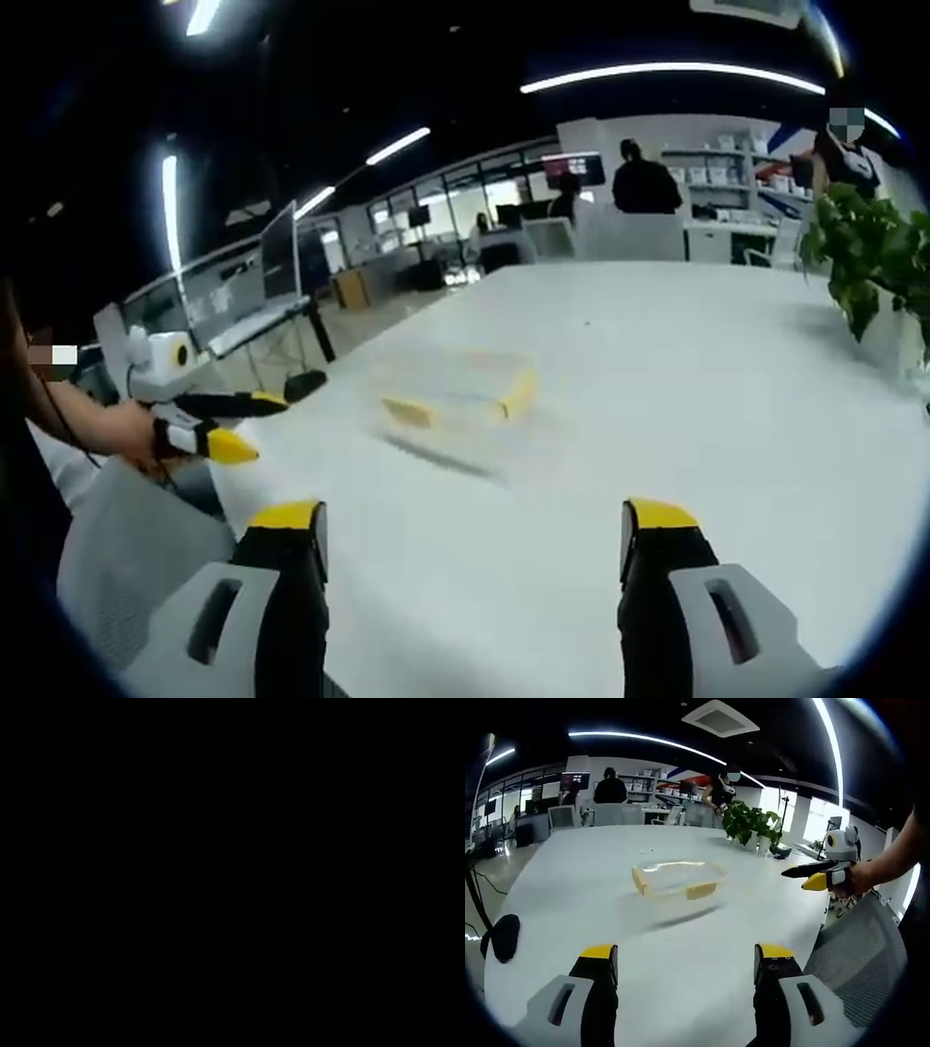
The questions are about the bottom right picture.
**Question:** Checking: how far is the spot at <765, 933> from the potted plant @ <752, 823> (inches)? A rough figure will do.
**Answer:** About 26 inches.

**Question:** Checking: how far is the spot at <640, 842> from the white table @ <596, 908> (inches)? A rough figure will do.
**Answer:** About 19 inches.

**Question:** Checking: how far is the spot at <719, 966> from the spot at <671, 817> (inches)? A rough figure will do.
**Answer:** About 124 inches.

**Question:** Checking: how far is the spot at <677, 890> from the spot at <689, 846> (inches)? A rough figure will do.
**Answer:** About 20 inches.

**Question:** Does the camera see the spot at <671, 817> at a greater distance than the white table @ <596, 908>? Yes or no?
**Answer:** Yes.

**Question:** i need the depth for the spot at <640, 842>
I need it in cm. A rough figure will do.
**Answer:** About 66 centimeters.

